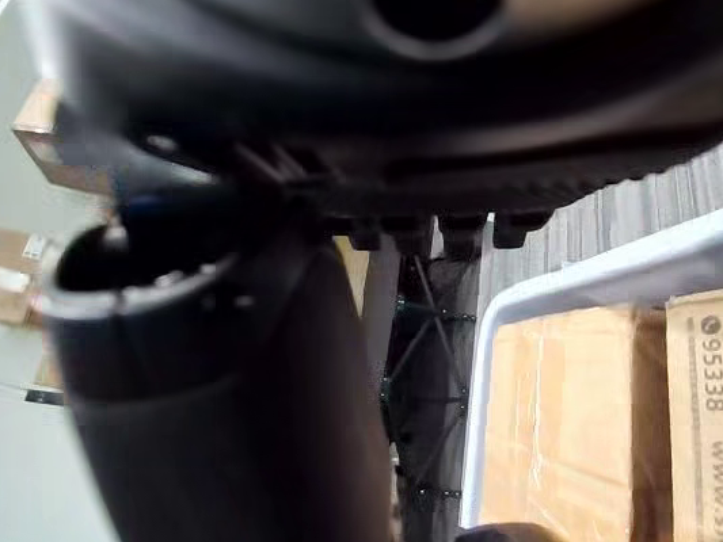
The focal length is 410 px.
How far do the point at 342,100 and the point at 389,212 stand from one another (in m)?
0.025

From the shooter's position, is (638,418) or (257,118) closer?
(257,118)

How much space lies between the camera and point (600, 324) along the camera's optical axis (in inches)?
9.58

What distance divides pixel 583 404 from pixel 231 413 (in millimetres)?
250

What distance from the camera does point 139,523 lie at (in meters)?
0.057

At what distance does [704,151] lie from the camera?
0.057 m

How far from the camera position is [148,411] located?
51 millimetres

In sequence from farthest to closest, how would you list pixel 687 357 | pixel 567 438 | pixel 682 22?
pixel 567 438, pixel 687 357, pixel 682 22

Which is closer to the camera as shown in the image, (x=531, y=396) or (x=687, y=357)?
(x=687, y=357)

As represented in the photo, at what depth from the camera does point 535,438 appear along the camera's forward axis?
279mm

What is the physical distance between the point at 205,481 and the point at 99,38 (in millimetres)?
54

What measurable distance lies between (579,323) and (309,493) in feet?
0.834

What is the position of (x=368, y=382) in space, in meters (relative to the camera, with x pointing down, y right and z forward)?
(0.021, 0.001, 0.076)

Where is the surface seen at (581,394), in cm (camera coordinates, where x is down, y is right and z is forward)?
(7.9, 13.9, 24.4)

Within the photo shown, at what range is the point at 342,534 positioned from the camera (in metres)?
0.067

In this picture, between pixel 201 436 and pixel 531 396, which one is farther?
pixel 531 396

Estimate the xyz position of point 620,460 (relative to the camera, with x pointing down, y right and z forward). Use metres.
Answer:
(0.099, 0.136, 0.200)

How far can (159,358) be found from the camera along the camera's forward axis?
0.165ft

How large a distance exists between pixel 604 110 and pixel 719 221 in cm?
19.8

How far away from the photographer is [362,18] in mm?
45

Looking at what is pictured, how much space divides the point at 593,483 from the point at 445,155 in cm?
23.8

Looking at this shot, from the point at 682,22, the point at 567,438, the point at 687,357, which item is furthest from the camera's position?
the point at 567,438

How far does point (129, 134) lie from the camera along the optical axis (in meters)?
0.057
